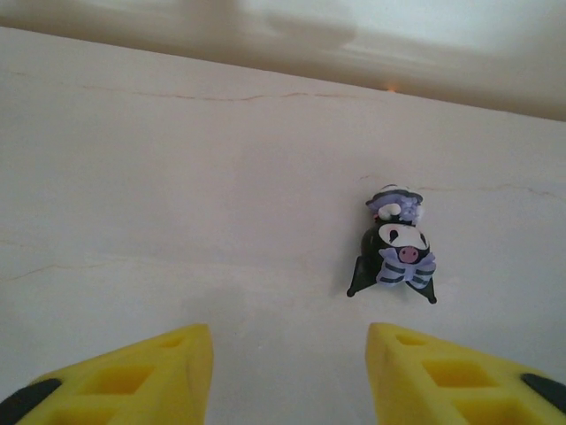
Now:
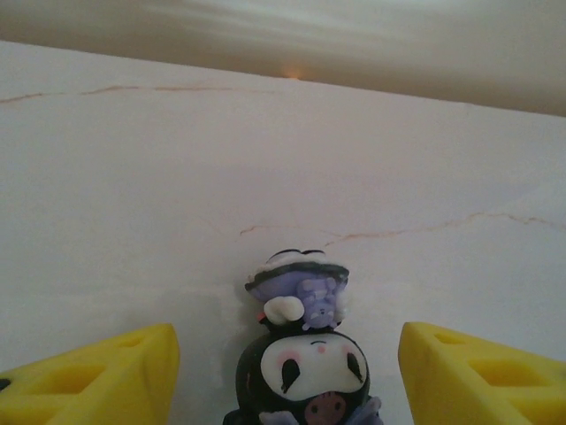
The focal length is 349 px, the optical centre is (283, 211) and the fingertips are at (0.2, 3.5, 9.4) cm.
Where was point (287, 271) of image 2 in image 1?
[392, 193]
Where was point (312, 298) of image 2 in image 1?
[405, 205]
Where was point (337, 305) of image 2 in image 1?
[416, 211]
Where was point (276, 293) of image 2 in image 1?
[385, 203]
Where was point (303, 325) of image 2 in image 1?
[399, 218]
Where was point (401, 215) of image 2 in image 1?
[454, 180]
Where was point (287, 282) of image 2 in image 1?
[392, 198]
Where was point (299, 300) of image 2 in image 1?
[398, 205]
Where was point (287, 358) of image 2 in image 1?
[393, 229]
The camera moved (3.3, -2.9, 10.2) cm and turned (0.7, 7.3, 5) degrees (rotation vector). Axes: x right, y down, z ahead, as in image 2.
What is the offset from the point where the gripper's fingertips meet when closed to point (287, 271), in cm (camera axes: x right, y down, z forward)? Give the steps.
Same point in image 1: (392, 193)
Lens distortion: small
With the camera's turn undone = (392, 193) rotated by (-0.7, -7.3, -5) degrees = (343, 191)
Shift in y = 191 - 271 = -80 px
Pixels from centre = 191 - 211 = -20 px
Depth = (focal length · move down - pixels from centre · move ahead) / shift = (349 · (-2.9) - (-20) · 10.2) / (-80) = (-1012.1 - (-204)) / (-80) = -808.1 / (-80) = 10.1 cm
Right of the camera = (x - centre x) · depth / focal length = (287 - 283) · 10.1 / 349 = 0.1 cm
Down from the camera = (y - centre y) · depth / focal length = (271 - 211) · 10.1 / 349 = 1.7 cm
From the fingertips = (right, down, depth) - fingertips = (0.1, 1.7, 10.1) - (0.2, 3.5, 9.4) = (-0.1, -1.8, 0.7) cm
Is that point where the fingertips would close? maybe
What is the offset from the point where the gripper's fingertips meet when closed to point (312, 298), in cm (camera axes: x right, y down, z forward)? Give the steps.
Same point in image 1: (405, 205)
Lens distortion: small
With the camera's turn undone = (405, 205) rotated by (-0.7, -7.3, -5) degrees = (356, 201)
Shift in y = 201 - 298 = -97 px
Pixels from centre = 201 - 211 = -10 px
Depth = (focal length · move down - pixels from centre · move ahead) / shift = (349 · (-2.9) - (-10) · 10.2) / (-97) = (-1012.1 - (-102)) / (-97) = -910.1 / (-97) = 9.4 cm
Right of the camera = (x - centre x) · depth / focal length = (312 - 283) · 9.4 / 349 = 0.8 cm
Down from the camera = (y - centre y) · depth / focal length = (298 - 211) · 9.4 / 349 = 2.3 cm
From the fingertips = (right, down, depth) - fingertips = (0.8, 2.3, 9.4) - (0.2, 3.5, 9.4) = (0.6, -1.2, 0.0) cm
Is that point where the fingertips would close? maybe
